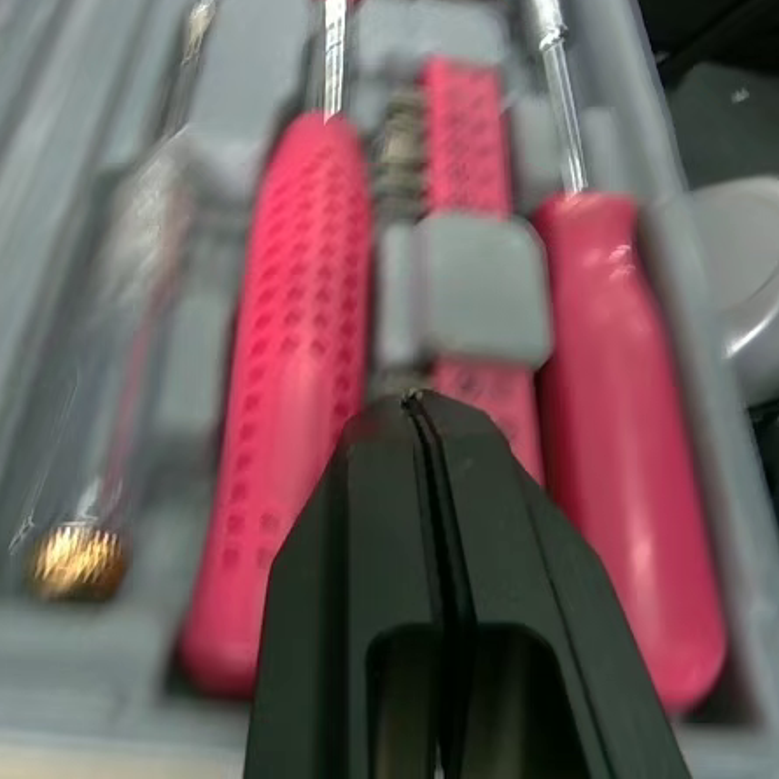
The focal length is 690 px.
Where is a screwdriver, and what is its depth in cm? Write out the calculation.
Position in the image: (296, 385)
Opposite edges: (238, 323), (364, 344)
Span in the image = √((364 − 238)² + (344 − 323)²) = 128 px
True span ≈ 1.9 cm
Depth = focal length × true span ÷ span in the image = 690 × 1.9 ÷ 128 = 10.2 cm
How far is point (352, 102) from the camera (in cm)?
14.0
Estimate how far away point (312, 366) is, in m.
0.098
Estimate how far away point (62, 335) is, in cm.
10.1
